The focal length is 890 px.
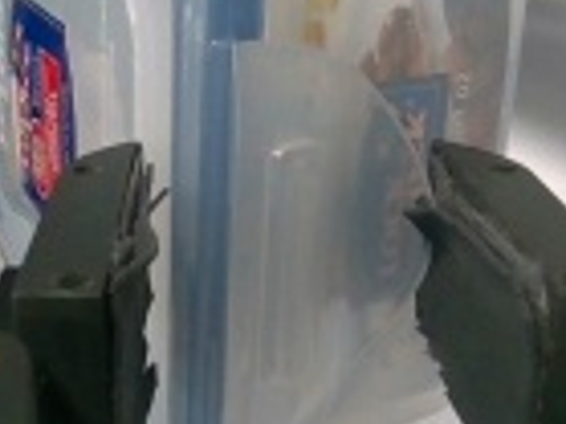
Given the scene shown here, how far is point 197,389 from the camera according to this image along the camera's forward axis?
0.323 feet

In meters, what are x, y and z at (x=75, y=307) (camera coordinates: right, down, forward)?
(-0.016, 0.007, 0.068)

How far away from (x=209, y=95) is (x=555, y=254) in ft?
0.12

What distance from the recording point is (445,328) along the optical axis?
97 millimetres

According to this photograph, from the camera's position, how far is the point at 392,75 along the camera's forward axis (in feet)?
0.35

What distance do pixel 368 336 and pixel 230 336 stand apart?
0.03 m

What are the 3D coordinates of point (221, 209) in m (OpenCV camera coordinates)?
(-0.007, 0.000, 0.093)

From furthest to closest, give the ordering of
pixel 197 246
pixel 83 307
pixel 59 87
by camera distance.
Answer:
pixel 59 87, pixel 197 246, pixel 83 307

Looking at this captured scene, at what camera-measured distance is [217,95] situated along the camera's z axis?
0.09m

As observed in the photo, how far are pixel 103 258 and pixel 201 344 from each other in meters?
0.03

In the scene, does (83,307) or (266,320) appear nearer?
(83,307)

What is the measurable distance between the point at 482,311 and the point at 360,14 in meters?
0.04

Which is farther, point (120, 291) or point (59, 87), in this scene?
point (59, 87)

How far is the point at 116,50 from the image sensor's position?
0.383ft

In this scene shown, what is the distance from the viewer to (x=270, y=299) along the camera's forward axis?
99 mm

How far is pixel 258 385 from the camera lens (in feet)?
0.34

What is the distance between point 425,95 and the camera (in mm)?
112

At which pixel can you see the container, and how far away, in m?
(246, 46), 0.089 m
